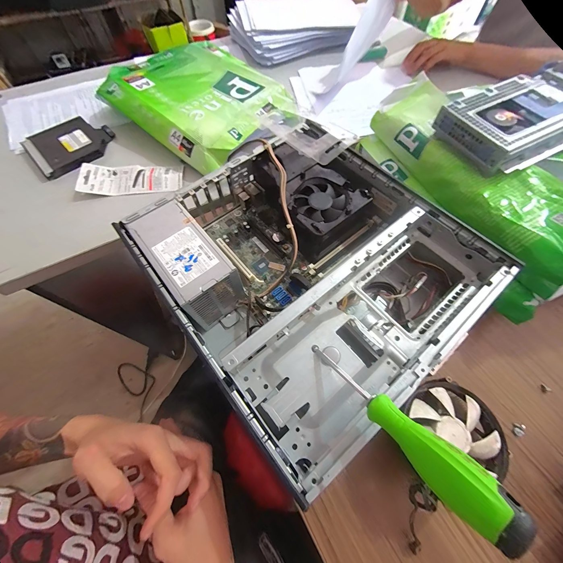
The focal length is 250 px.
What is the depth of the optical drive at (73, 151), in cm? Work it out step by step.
Endpoints: (33, 162), (107, 126)
Physical size: about 17.3 cm
Apparent size = sqrt((107 - 33)^2 + (162 - 126)^2) = 82 px
Distance = focal length * physical size / apparent size = 250 * 17.3 / 82 = 52.7 cm
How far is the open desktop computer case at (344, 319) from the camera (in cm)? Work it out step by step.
Endpoints: (117, 221), (307, 506)
Physical size: about 47.4 cm
Apparent size = sqrt((307 - 117)^2 + (506 - 221)^2) = 343 px
Distance = focal length * physical size / apparent size = 250 * 47.4 / 343 = 34.5 cm
